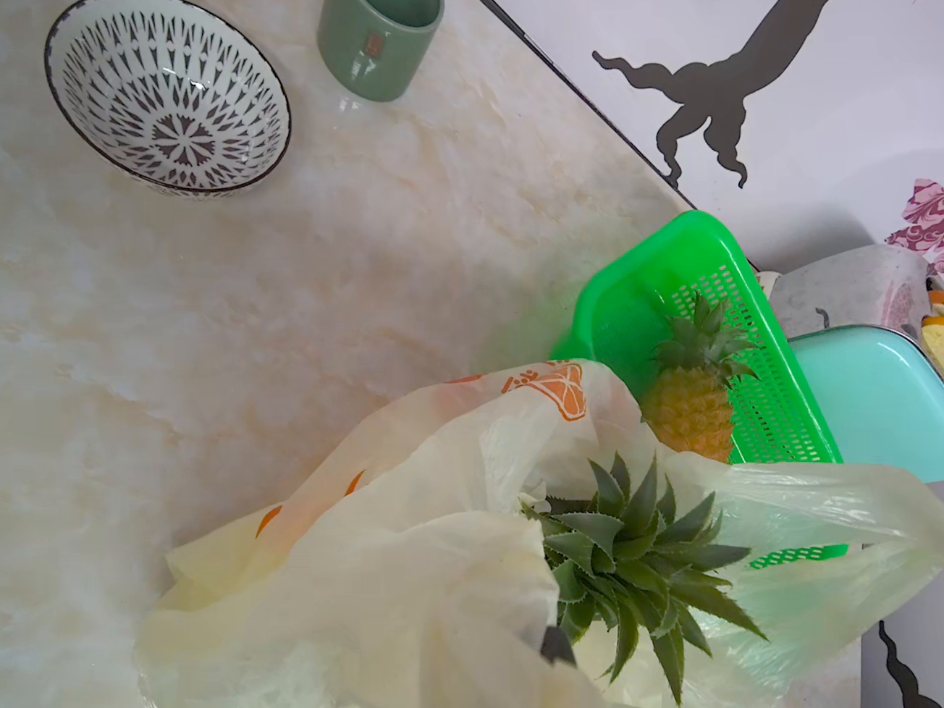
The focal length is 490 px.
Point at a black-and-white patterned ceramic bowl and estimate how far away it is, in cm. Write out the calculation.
Pixel: (168, 90)
Edge pixels: (123, 170), (210, 13)
Size in pixels = sqrt((210 - 123)^2 + (170 - 13)^2) = 179 px
Physical size: about 10.5 cm
Depth = focal length * physical size / size in pixels = 490 * 10.5 / 179 = 28.7 cm
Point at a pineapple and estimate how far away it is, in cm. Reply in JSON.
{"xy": [689, 413], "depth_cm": 44.6}
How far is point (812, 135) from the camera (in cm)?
57.4
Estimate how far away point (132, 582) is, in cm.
27.4
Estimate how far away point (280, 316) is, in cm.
34.2
